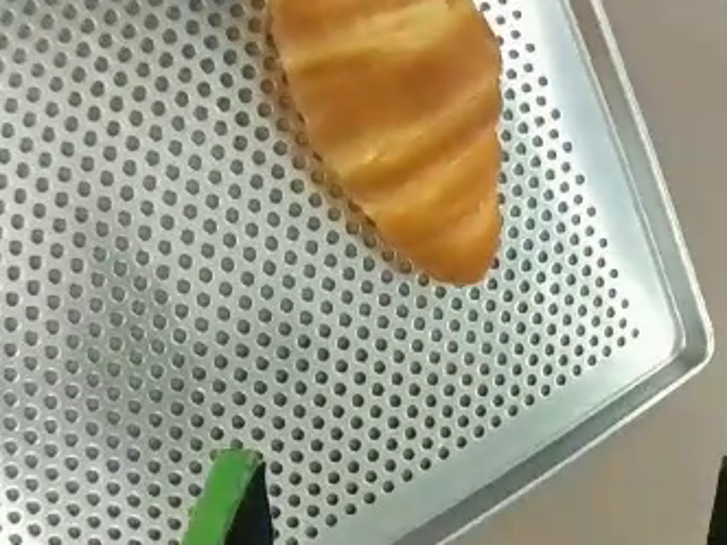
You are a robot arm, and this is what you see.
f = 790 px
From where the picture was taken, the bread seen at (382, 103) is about 23.0 centimeters away.
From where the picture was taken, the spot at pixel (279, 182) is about 26.7 centimeters away.
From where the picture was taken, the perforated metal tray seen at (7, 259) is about 23.9 centimeters away.
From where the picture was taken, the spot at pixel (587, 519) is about 31.6 centimeters away.
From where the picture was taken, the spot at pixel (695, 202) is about 32.4 centimeters away.
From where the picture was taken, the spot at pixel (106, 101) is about 24.6 centimeters away.
